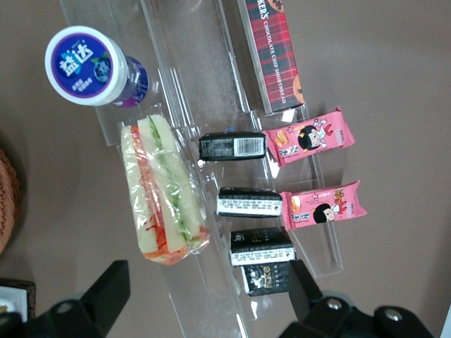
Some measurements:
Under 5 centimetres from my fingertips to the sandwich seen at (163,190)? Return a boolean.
false
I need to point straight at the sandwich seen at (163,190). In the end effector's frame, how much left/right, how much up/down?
left by 4.2 centimetres, up by 2.8 centimetres
